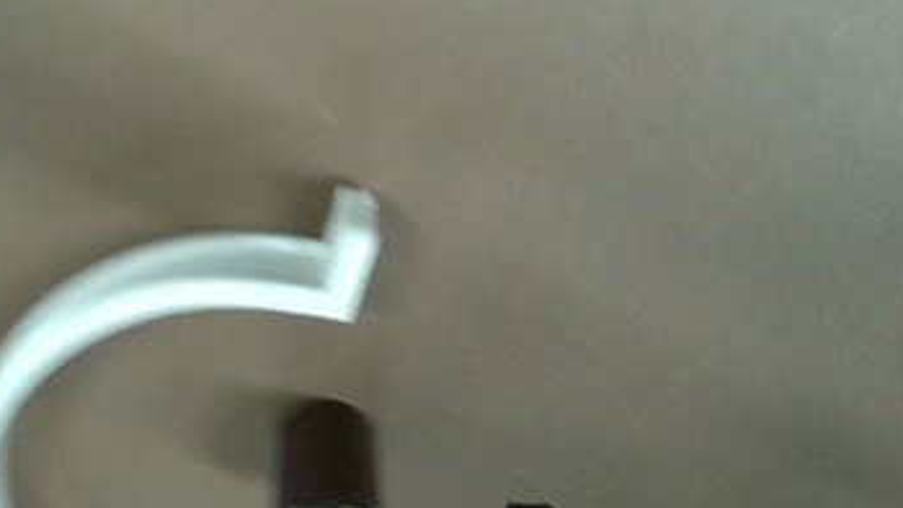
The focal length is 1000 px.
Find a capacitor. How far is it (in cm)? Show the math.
Position in the image: (328, 496)
Opposite edges: (278, 492), (380, 506)
Apparent size = sqrt((380 - 278)^2 + (506 - 492)^2) = 103 px
Actual size: about 2.6 cm
Depth = focal length * actual size / apparent size = 1000 * 2.6 / 103 = 25.2 cm
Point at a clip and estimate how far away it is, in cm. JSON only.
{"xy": [9, 400], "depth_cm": 25.3}
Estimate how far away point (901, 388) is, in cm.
27.9
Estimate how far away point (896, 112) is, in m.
0.25
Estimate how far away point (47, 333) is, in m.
0.25
